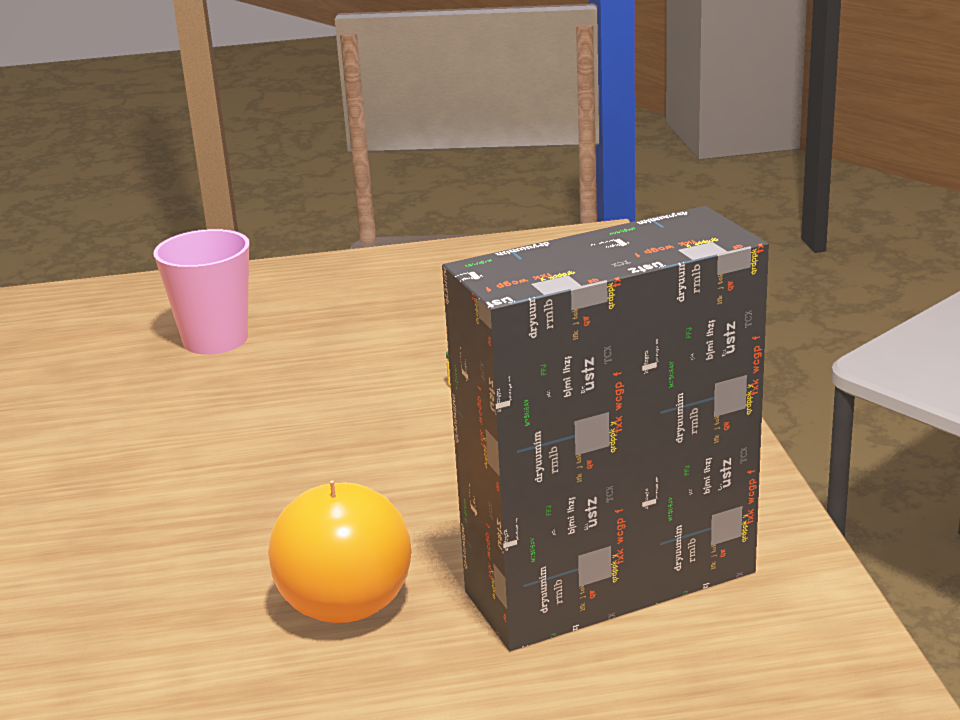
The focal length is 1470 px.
From the lens, the cup seen at (207,288) is about 114.8 cm away.
The z-distance from the camera to the box seen at (607,419) is 78.8 cm.
With the surface at (445,484) set to zero depth, the surface at (402,36) sits at 137.6 cm.
